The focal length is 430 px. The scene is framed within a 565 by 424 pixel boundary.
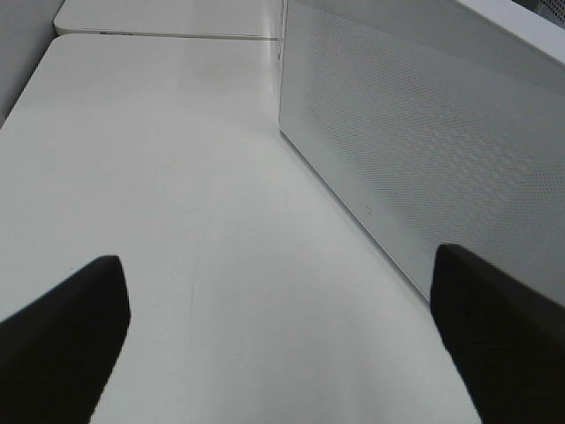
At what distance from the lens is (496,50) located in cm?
25.9

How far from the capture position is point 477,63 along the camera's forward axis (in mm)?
273

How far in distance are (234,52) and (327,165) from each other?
29.7cm

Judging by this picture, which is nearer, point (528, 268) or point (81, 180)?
point (528, 268)

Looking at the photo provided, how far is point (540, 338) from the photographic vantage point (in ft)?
0.250

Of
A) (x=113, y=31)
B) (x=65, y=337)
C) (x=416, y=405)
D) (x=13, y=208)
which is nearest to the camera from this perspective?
(x=65, y=337)

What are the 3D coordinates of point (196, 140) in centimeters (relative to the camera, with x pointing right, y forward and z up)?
(-10.3, 53.3, 6.3)

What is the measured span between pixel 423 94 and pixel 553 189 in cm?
10.8

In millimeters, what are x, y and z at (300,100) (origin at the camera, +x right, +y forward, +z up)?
(22, 476, 101)

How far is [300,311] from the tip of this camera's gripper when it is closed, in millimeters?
277

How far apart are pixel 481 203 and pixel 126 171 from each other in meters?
0.366

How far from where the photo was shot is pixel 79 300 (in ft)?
0.315

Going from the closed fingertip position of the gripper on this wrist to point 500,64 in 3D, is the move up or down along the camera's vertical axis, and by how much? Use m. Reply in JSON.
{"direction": "up", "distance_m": 0.107}

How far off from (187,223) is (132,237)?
0.177 feet

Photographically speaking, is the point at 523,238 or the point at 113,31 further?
the point at 113,31

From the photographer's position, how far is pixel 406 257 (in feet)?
1.358

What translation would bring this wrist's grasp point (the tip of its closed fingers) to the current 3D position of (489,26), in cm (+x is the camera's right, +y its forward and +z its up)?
(12.2, 13.7, 12.9)

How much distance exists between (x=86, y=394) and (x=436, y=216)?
0.306m

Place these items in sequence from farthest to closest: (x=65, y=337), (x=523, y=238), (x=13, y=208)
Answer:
(x=13, y=208) > (x=523, y=238) > (x=65, y=337)

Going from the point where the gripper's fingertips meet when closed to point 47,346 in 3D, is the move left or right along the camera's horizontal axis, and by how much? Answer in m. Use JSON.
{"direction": "left", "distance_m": 0.045}

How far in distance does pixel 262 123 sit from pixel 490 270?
0.477 meters

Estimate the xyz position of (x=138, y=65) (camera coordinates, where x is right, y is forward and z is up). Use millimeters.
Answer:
(-206, 634, 184)

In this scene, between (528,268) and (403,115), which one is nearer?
(528,268)

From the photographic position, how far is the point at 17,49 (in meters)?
0.588

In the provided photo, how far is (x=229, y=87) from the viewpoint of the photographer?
0.610m

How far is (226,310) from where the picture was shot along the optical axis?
1.264ft

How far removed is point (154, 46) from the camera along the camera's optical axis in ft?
2.200
